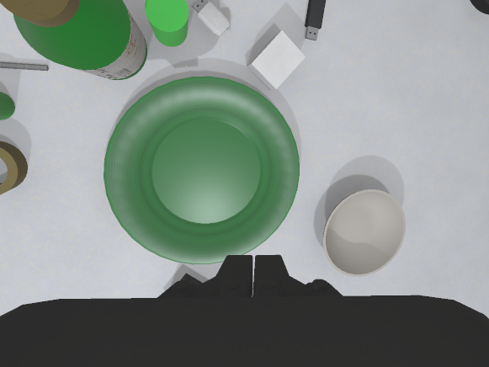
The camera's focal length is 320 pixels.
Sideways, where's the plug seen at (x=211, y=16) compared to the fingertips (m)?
0.046m to the left
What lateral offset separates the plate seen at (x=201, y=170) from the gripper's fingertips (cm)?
6.2cm to the left
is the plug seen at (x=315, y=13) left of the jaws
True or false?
false
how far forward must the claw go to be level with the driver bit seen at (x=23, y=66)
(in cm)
18.0cm
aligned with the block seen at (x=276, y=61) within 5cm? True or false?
false
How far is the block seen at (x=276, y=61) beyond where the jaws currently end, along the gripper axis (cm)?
21.3cm
